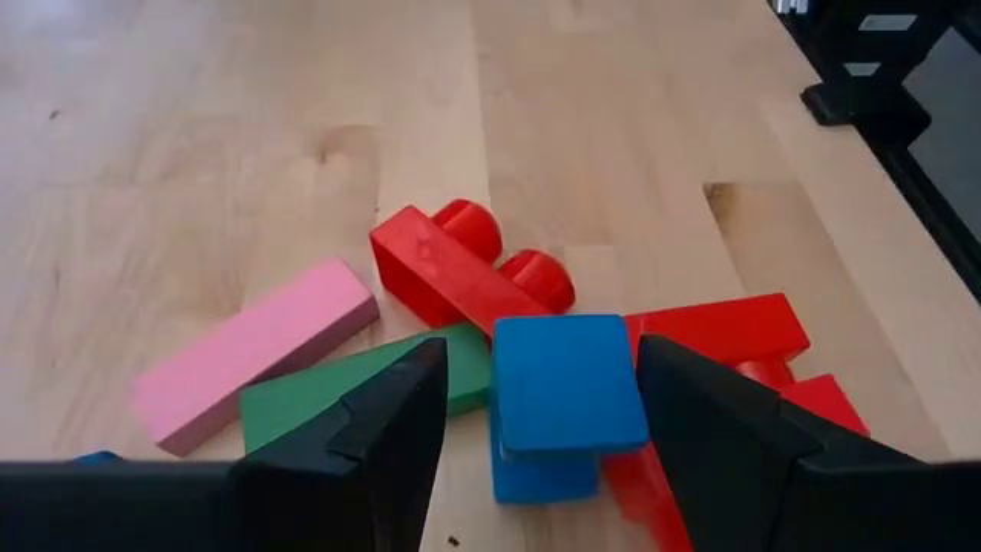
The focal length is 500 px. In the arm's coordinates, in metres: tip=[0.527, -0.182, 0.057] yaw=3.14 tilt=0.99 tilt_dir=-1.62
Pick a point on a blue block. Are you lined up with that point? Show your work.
Blue block: pixel (560, 391)
Where the gripper would land if it went straight down: (540, 368)
Offset right in the image ≈ 0.003 m
Offset up in the image ≈ -0.007 m
Image right, in the arm's axes = (cos(yaw), sin(yaw)) = (cos(3.14), sin(3.14)) = (-1.000, 0.002)
Image up, in the arm's axes = (-sin(yaw), cos(yaw)) = (-0.002, -1.000)
Move = offset right · image right + offset up · image up = 0.003 · (-1.000, 0.002) + (-0.007) · (-0.002, -1.000) = (-0.003, 0.007) m
Goal = tip + move = (0.527, -0.182) + (-0.003, 0.007) = (0.524, -0.175) m
Distance to move = √((-0.003)² + 0.007²) = 0.008 m
Lined up (within 0.02 m)? 0.008 < 0.02, so yes
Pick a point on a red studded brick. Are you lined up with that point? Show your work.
Red studded brick: pixel (460, 269)
Where the gripper would land if it went straight down: (540, 368)
Offset right in the image ≈ -0.019 m
Offset up in the image ≈ 0.044 m
Image right, in the arm's axes = (cos(yaw), sin(yaw)) = (cos(3.14), sin(3.14)) = (-1.000, 0.002)
Image up, in the arm's axes = (-sin(yaw), cos(yaw)) = (-0.002, -1.000)
Move = offset right · image right + offset up · image up = -0.019 · (-1.000, 0.002) + 0.044 · (-0.002, -1.000) = (0.019, -0.044) m
Goal = tip + move = (0.527, -0.182) + (0.019, -0.044) = (0.546, -0.226) m
Distance to move = √(0.019² + (-0.044)²) = 0.048 m
Lined up (within 0.02 m)? 0.048 ≥ 0.02, so no
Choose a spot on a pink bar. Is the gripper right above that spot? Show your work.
Pink bar: pixel (253, 353)
Where the gripper would land if it went straight down: (540, 368)
Offset right in the image ≈ -0.083 m
Offset up in the image ≈ 0.024 m
Image right, in the arm's axes = (cos(yaw), sin(yaw)) = (cos(3.14), sin(3.14)) = (-1.000, 0.002)
Image up, in the arm's axes = (-sin(yaw), cos(yaw)) = (-0.002, -1.000)
Move = offset right · image right + offset up · image up = -0.083 · (-1.000, 0.002) + 0.024 · (-0.002, -1.000) = (0.083, -0.024) m
Goal = tip + move = (0.527, -0.182) + (0.083, -0.024) = (0.610, -0.206) m
Distance to move = √(0.083² + (-0.024)²) = 0.086 m
Lined up (within 0.02 m)? 0.086 ≥ 0.02, so no
